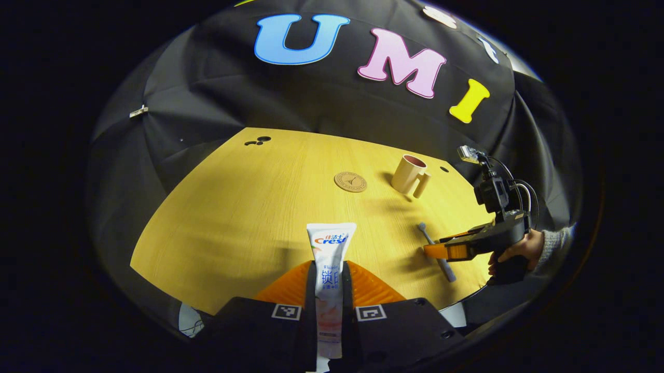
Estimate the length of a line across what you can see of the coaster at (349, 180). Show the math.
Actual size ≈ 9.2 cm
Edges: (334, 176), (366, 187)
Size in the image = √((366 - 334)² + (187 - 176)²) = 34 px
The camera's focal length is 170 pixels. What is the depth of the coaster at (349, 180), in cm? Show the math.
Distance = focal length × actual size / size in the image = 170 × 9.2 / 34 = 46.0 cm
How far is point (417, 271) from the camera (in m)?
0.251
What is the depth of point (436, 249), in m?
0.246
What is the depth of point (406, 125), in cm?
63.4
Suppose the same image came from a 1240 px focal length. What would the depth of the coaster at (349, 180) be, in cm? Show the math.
Distance = focal length × actual size / size in the image = 1240 × 9.2 / 34 = 335.5 cm
